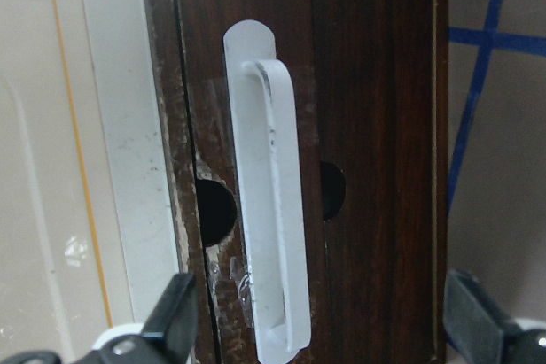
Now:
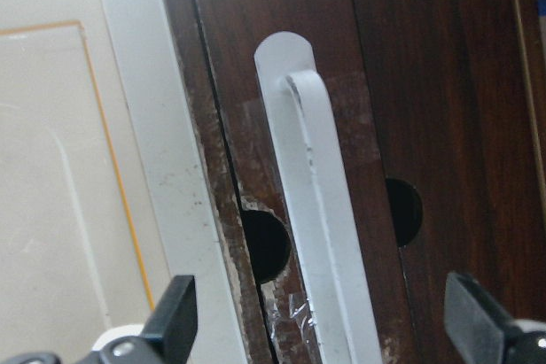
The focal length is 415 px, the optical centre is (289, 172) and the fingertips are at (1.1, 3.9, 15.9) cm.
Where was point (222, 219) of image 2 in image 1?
[178, 185]
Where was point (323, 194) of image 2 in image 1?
[280, 171]
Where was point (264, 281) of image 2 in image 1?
[209, 244]
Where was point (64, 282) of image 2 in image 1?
[9, 239]
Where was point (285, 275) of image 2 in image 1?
[229, 240]
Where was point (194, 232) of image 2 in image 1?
[148, 196]
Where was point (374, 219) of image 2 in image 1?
[307, 195]
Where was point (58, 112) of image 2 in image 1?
[20, 64]
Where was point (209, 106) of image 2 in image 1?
[176, 78]
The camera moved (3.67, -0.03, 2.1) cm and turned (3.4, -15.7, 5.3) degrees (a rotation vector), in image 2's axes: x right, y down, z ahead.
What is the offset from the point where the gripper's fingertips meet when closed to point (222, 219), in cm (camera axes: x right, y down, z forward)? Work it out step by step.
Same point in image 1: (178, 185)
Lens distortion: small
Corrected for the turn = (178, 185) rotated by (-3.4, 15.7, -5.3) degrees = (297, 214)
Parallax in x = 297 − 222 = 75 px
Pixels from centre = 297 − 289 = 8 px
Depth = (focal length × move right − pixels from centre × move ahead) ÷ parallax = (415 × 3.67 − 8 × 2.1) ÷ 75 = (1523.05 − 16.8) ÷ 75 = 1506.25 ÷ 75 = 20.1 cm
Right of the camera = (x − centre x) × depth ÷ focal length = (222 − 289) × 20.1 ÷ 415 = -3.2 cm
Down from the camera = (y − centre y) × depth ÷ focal length = (219 − 172) × 20.1 ÷ 415 = 2.3 cm
From the fingertips = (right, down, depth) − fingertips = (-3.2, 2.3, 20.1) − (1.1, 3.9, 15.9) = (-4.3, -1.6, 4.2) cm
Would closing now pinch that exact spot? no
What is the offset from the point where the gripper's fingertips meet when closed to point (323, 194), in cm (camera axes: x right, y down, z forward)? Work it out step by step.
Same point in image 1: (280, 171)
Lens distortion: small
Corrected for the turn = (280, 171) rotated by (-3.4, 15.7, -5.3) degrees = (397, 192)
Parallax in x = 397 − 323 = 74 px
Pixels from centre = 397 − 289 = 108 px
Depth = (focal length × move right − pixels from centre × move ahead) ÷ parallax = (415 × 3.67 − 108 × 2.1) ÷ 74 = (1523.05 − 226.8) ÷ 74 = 1296.25 ÷ 74 = 17.5 cm
Right of the camera = (x − centre x) × depth ÷ focal length = (323 − 289) × 17.5 ÷ 415 = 1.4 cm
Down from the camera = (y − centre y) × depth ÷ focal length = (194 − 172) × 17.5 ÷ 415 = 0.9 cm
From the fingertips = (right, down, depth) − fingertips = (1.4, 0.9, 17.5) − (1.1, 3.9, 15.9) = (0.3, -3.0, 1.6) cm
Would closing now pinch that exact spot? no
